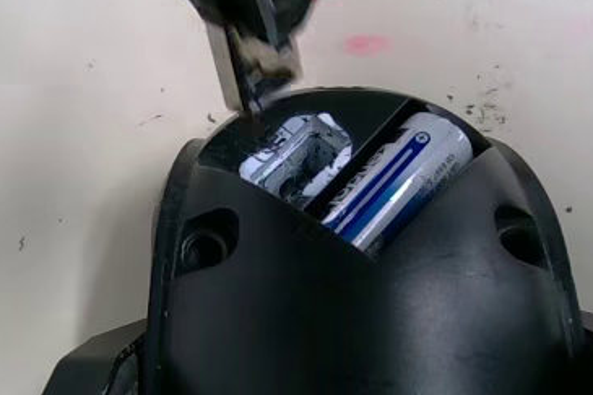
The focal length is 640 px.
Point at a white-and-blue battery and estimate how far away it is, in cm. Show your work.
Position in the image: (429, 151)
Edges: (372, 156), (421, 205)
Size in pixels = √((421 − 372)² + (205 − 156)²) = 69 px
Physical size ≈ 1.0 cm
Depth = focal length × physical size / size in pixels = 640 × 1.0 / 69 = 9.3 cm
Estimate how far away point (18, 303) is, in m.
0.112
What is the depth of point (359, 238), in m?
0.085
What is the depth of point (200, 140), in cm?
10.6
